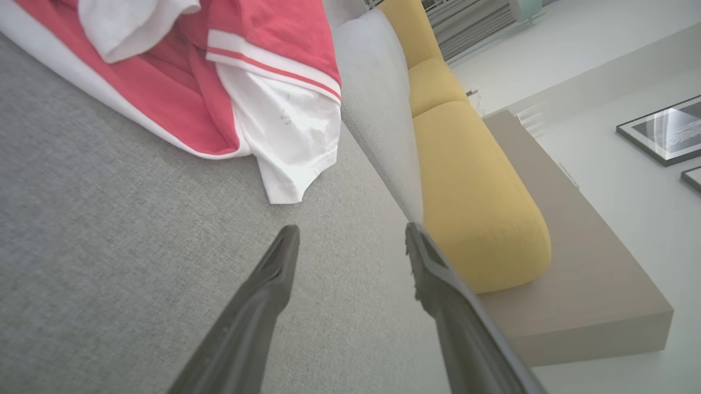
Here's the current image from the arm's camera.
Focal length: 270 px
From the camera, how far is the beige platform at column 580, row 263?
34.7 in
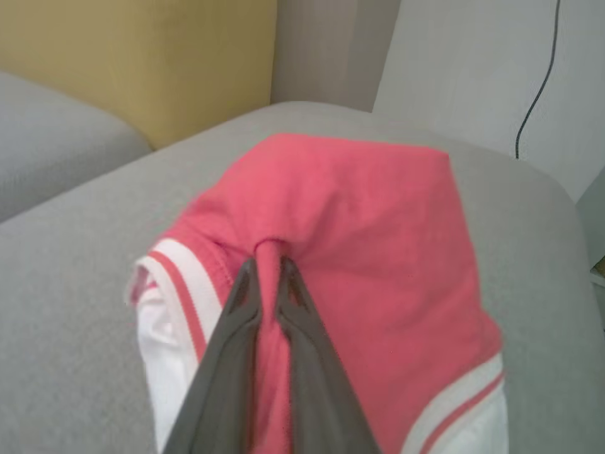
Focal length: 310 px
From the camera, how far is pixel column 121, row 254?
8.5 in
